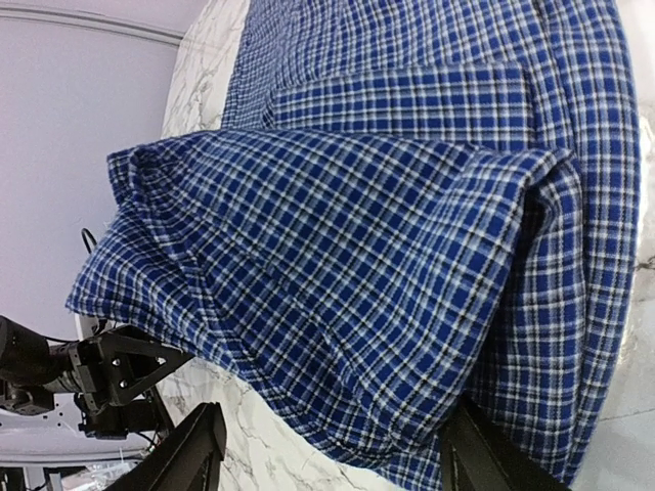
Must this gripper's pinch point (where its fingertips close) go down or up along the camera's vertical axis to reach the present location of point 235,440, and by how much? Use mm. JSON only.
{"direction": "down", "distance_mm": 120}

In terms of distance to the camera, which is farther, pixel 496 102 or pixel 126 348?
pixel 126 348

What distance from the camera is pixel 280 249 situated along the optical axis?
125 mm

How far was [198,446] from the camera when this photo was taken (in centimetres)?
7.1

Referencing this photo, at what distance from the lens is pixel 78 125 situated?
1.949 feet

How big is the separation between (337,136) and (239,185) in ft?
0.136

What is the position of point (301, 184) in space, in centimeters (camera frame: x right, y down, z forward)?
(-0.6, -2.0, 12.1)

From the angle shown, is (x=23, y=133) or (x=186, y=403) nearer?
(x=186, y=403)

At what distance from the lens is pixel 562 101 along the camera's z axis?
0.080m

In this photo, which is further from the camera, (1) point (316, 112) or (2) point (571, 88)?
(1) point (316, 112)

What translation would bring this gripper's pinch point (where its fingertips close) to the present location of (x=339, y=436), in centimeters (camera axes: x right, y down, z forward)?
(0.5, 1.0, 0.8)

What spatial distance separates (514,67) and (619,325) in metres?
0.080

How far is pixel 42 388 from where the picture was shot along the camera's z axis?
29.1cm

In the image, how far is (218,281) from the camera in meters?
0.128

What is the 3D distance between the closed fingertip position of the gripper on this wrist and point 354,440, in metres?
0.016

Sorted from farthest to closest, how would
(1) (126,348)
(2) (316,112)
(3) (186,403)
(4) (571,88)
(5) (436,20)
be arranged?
1. (3) (186,403)
2. (1) (126,348)
3. (2) (316,112)
4. (5) (436,20)
5. (4) (571,88)

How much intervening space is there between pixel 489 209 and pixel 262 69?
21.1cm

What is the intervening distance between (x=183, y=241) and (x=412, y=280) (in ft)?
0.303

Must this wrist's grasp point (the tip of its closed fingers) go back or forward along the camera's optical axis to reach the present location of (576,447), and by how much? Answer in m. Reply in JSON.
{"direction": "back", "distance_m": 0.023}

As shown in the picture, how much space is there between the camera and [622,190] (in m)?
0.067

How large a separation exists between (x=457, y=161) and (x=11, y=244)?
795 millimetres

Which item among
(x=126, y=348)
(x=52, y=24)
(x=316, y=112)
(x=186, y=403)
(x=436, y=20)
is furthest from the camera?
(x=52, y=24)

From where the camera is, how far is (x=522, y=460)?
57 millimetres

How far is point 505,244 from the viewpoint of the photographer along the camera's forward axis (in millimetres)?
76

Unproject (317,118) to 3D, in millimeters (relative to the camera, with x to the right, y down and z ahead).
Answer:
(-1, -55, 150)

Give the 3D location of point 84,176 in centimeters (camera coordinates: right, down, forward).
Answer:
(-48.5, -13.8, 61.0)

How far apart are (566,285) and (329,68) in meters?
0.147
